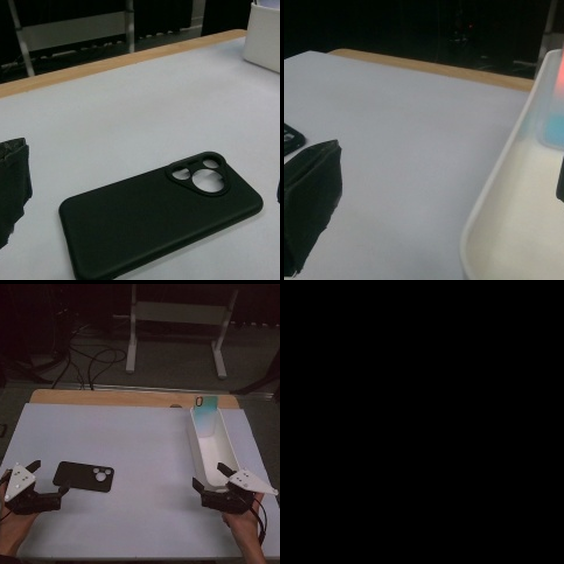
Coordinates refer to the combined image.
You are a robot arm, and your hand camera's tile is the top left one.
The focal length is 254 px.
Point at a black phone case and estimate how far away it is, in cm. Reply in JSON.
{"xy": [159, 212], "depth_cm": 20.6}
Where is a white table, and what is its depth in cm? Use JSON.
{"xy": [128, 123], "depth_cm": 32.4}
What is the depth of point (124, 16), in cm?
178.9
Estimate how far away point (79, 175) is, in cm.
25.5
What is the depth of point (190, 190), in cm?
22.3
